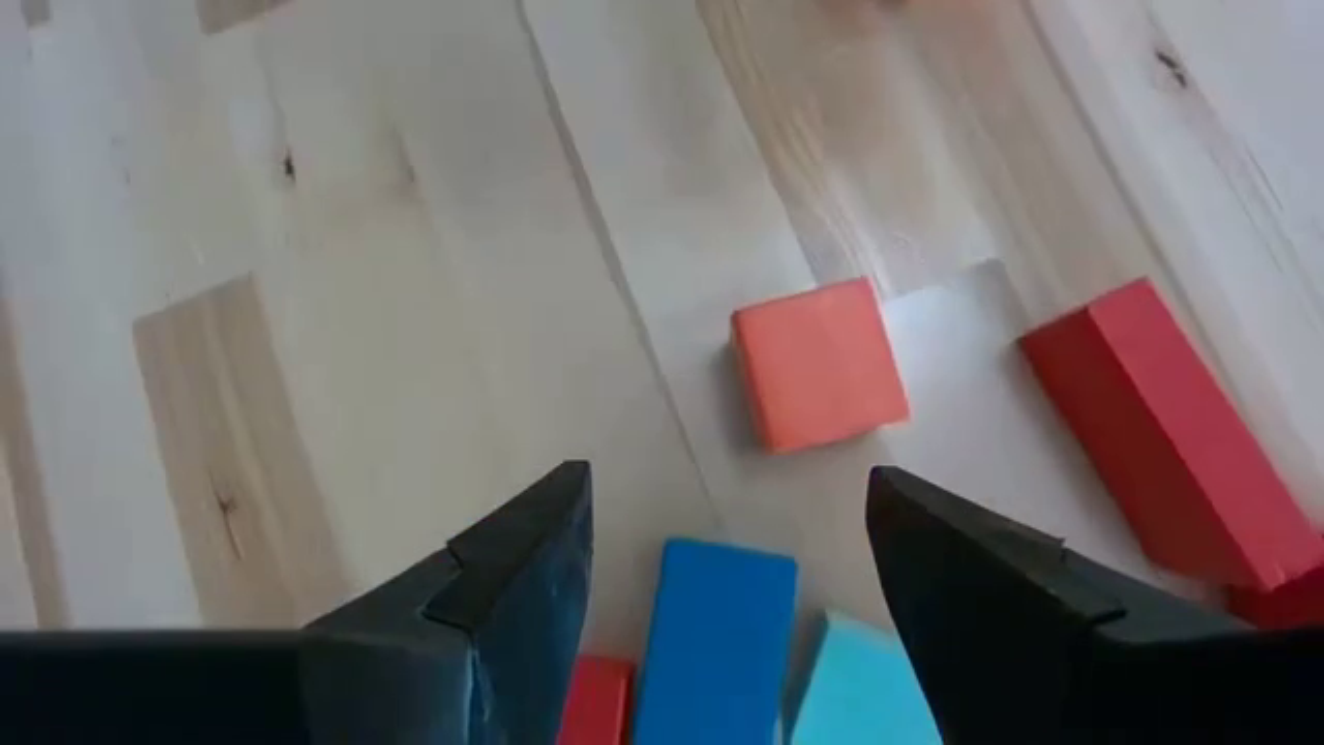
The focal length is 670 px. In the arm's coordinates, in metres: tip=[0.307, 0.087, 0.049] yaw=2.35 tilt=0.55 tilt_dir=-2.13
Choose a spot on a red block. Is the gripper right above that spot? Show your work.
Red block: pixel (1221, 526)
Spot straight below the gripper: (748, 492)
Error right in the image ≈ 0.088 m
Error up in the image ≈ -0.007 m
Image right, in the arm's axes = (cos(yaw), sin(yaw)) = (cos(2.35), sin(2.35)) = (-0.703, 0.711)
Image up, in the arm's axes = (-sin(yaw), cos(yaw)) = (-0.711, -0.703)
Move = error right * image right + error up * image up = 0.088 * (-0.703, 0.711) + (-0.007) * (-0.711, -0.703) = (-0.057, 0.067) m
Target = tip + move = (0.307, 0.087) + (-0.057, 0.067) = (0.250, 0.154) m
Distance to move = sqrt((-0.057)^2 + 0.067^2) = 0.088 m
Lined up (within 0.02 m)? 0.088 >= 0.02, so no
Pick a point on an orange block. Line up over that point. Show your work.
Orange block: pixel (824, 390)
Spot straight below the gripper: (748, 492)
Error right in the image ≈ 0.016 m
Error up in the image ≈ 0.021 m
Image right, in the arm's axes = (cos(yaw), sin(yaw)) = (cos(2.35), sin(2.35)) = (-0.703, 0.711)
Image up, in the arm's axes = (-sin(yaw), cos(yaw)) = (-0.711, -0.703)
Move = error right * image right + error up * image up = 0.016 * (-0.703, 0.711) + 0.021 * (-0.711, -0.703) = (-0.026, -0.003) m
Target = tip + move = (0.307, 0.087) + (-0.026, -0.003) = (0.281, 0.084) m
Distance to move = sqrt((-0.026)^2 + (-0.003)^2) = 0.026 m
Lined up before the move (within 0.02 m)? 0.026 >= 0.02, so no
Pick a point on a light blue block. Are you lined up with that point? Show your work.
Light blue block: pixel (861, 704)
Spot straight below the gripper: (748, 492)
Error right in the image ≈ 0.022 m
Error up in the image ≈ -0.043 m
Image right, in the arm's axes = (cos(yaw), sin(yaw)) = (cos(2.35), sin(2.35)) = (-0.703, 0.711)
Image up, in the arm's axes = (-sin(yaw), cos(yaw)) = (-0.711, -0.703)
Move = error right * image right + error up * image up = 0.022 * (-0.703, 0.711) + (-0.043) * (-0.711, -0.703) = (0.015, 0.046) m
Target = tip + move = (0.307, 0.087) + (0.015, 0.046) = (0.322, 0.133) m
Distance to move = sqrt(0.015^2 + 0.046^2) = 0.048 m
Lined up (within 0.02 m)? 0.048 >= 0.02, so no
